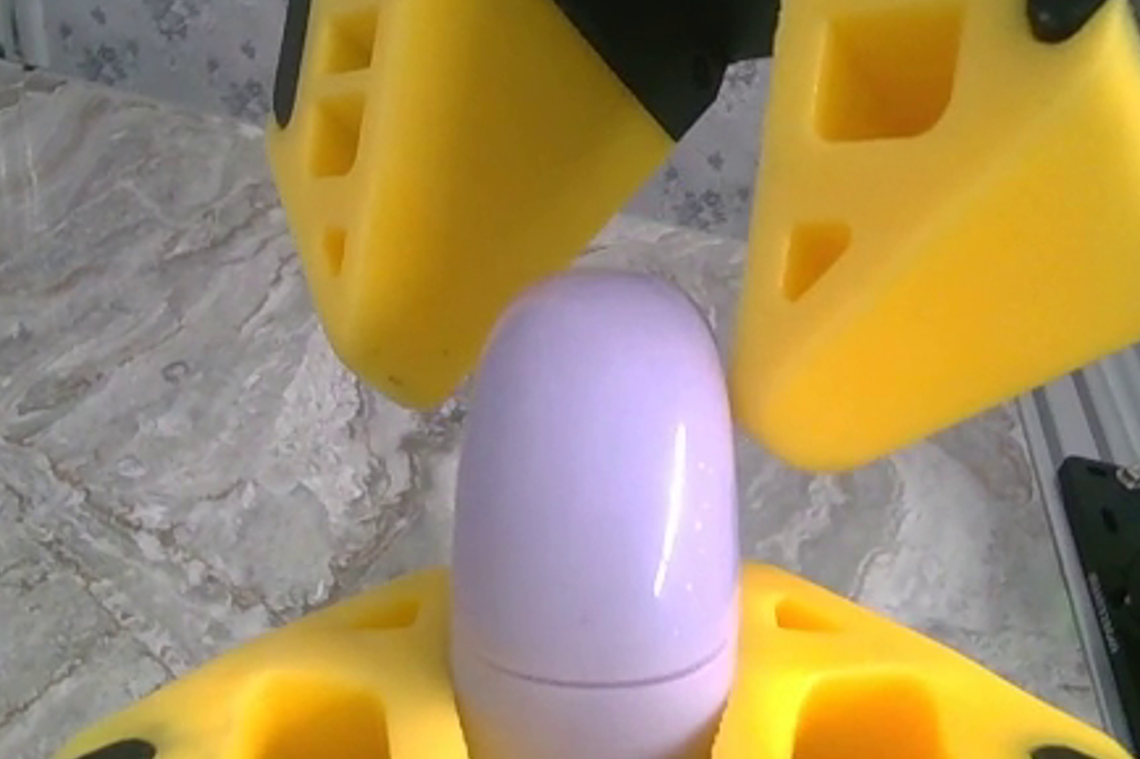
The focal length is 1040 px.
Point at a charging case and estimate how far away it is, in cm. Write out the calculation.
Pixel: (600, 513)
Edges: (450, 575), (736, 575)
Apparent span = 736 - 450 = 286 px
Actual span ≈ 1.9 cm
Depth = focal length · actual span / apparent span = 1040 · 1.9 / 286 = 6.9 cm
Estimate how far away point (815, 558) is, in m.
0.47
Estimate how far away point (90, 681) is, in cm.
36.7
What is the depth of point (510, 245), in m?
0.13
